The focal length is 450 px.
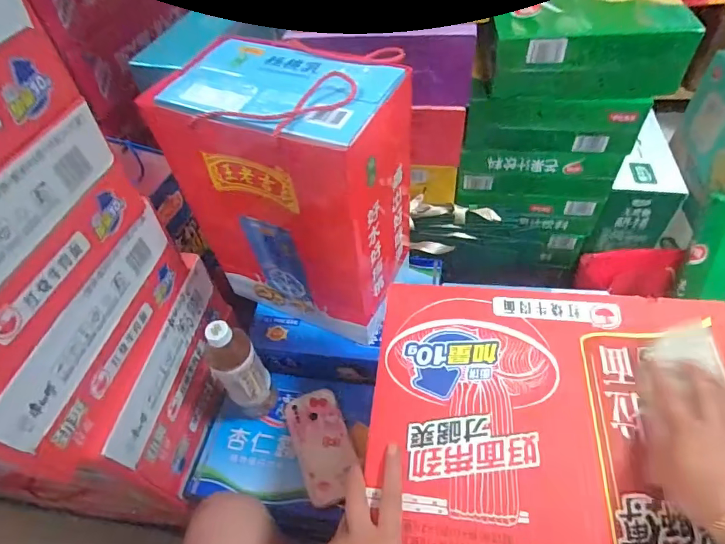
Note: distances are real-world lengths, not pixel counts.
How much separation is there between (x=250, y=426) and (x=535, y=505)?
0.450m

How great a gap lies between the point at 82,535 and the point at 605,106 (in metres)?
1.705

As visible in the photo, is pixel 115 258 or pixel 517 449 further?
pixel 115 258

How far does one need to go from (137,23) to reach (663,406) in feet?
3.446

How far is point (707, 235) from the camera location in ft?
2.598

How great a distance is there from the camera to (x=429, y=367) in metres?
0.503

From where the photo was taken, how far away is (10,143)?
15.03 inches

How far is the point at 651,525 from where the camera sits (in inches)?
15.36

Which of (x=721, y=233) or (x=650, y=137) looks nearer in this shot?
(x=721, y=233)

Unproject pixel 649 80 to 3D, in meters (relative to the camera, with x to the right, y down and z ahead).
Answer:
(0.405, -0.270, 0.637)

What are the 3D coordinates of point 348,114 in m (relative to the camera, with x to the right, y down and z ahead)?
(-0.015, -0.164, 0.468)

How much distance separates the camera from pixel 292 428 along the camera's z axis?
695 millimetres

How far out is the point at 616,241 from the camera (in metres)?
0.885

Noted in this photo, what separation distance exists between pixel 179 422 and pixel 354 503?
0.352m

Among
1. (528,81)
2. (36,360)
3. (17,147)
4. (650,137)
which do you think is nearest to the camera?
(17,147)

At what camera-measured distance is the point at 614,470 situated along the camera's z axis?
16.61 inches

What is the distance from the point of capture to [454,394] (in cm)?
48.0

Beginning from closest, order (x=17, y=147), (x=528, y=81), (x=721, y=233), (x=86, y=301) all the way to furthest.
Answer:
(x=17, y=147), (x=86, y=301), (x=528, y=81), (x=721, y=233)

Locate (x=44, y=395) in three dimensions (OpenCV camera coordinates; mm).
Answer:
(-310, 120, 441)

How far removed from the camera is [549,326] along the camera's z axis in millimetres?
518

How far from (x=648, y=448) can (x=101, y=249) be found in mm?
590

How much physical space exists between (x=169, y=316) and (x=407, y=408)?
35.4 centimetres

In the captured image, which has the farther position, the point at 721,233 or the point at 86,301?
the point at 721,233
